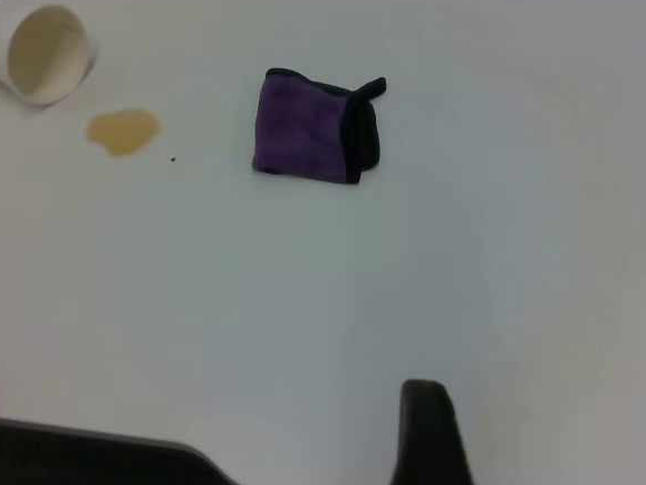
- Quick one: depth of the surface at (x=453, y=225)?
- Around 57.1 cm.
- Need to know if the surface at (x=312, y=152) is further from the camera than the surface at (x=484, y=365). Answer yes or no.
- Yes.
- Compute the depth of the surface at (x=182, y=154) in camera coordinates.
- Roughly 59.9 cm from the viewpoint.
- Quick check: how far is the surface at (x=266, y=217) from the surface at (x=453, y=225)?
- 15.7 cm
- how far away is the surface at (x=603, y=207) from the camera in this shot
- About 58.8 cm.
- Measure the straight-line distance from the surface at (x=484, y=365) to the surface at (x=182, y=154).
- They're about 31.1 cm apart.
